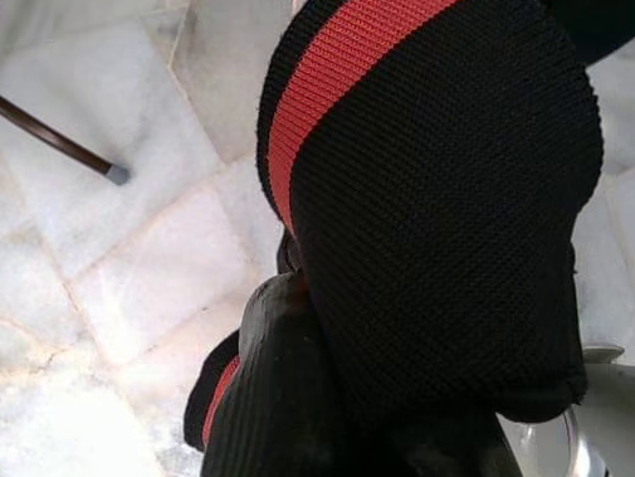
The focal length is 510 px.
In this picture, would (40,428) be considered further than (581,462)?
Yes

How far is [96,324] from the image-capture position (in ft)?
2.29

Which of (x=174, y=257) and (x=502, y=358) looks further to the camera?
(x=174, y=257)

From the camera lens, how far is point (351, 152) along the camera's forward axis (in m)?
0.06

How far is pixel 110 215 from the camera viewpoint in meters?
0.71

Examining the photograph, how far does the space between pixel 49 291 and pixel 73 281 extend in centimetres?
4.0

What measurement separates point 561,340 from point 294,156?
0.04 meters

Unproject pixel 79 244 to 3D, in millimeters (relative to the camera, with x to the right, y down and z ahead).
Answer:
(-338, 8, 709)

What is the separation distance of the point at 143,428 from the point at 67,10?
24.19 inches

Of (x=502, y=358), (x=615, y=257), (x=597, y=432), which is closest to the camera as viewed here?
(x=502, y=358)

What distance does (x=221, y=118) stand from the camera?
2.300ft

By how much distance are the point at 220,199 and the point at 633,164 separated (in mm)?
538

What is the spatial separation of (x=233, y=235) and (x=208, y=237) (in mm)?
35

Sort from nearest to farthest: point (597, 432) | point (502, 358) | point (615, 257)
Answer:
point (502, 358)
point (597, 432)
point (615, 257)

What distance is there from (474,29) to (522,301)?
0.03 meters

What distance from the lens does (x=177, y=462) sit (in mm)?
673

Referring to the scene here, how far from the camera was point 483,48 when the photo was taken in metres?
0.06

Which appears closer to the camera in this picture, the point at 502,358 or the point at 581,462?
the point at 502,358

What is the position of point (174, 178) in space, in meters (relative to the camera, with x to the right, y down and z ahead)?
(-0.199, -0.084, 0.702)

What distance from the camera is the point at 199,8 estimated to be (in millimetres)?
721

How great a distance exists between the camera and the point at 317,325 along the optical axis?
64 mm

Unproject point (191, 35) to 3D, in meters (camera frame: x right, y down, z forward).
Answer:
(-0.177, -0.285, 0.719)

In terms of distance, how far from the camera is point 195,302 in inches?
26.86
